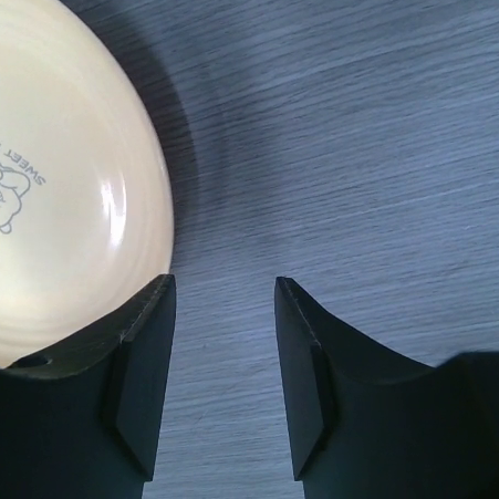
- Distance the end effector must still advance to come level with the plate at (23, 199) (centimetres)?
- around 6.5 cm
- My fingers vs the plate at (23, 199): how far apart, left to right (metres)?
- left by 0.098 m
